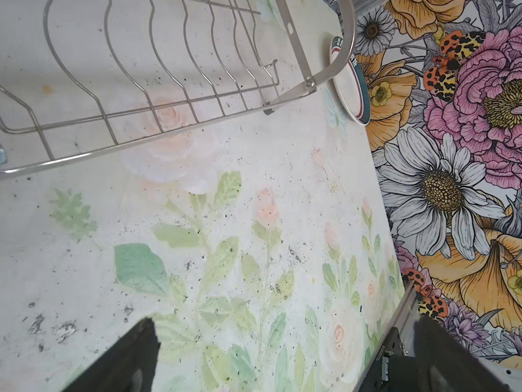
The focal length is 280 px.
Robot, how far up or down in your own frame do you need to shift to line up with the rack seen at (101, 15), in inches? Round it. Tell me briefly.
Answer:
Should be 4 inches up.
How far left or right should I steer the arm to line up with the rack seen at (101, 15), in inches? Round it. Tell me briefly.
Answer:
Around 6 inches left.
please estimate depth for the rack seen at (101, 15)
Use inches. Round it. Answer in a sentence.
Answer:
The depth is 9 inches.
